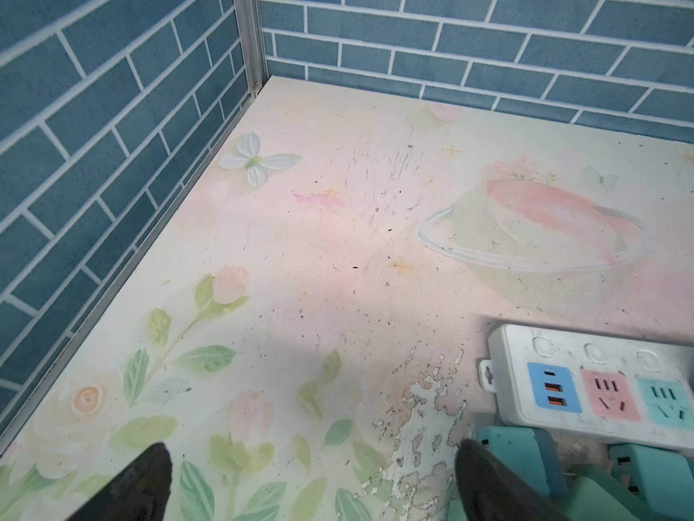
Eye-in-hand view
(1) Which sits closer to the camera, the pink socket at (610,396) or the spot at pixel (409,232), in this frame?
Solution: The pink socket at (610,396)
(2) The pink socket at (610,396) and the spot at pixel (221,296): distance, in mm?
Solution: Approx. 360 mm
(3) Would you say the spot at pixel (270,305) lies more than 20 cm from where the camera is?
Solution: Yes
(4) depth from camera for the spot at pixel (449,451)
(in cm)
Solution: Approx. 24.7 cm
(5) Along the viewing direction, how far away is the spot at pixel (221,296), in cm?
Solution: Approx. 30.6 cm
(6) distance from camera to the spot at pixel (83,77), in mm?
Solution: Approx. 274 mm
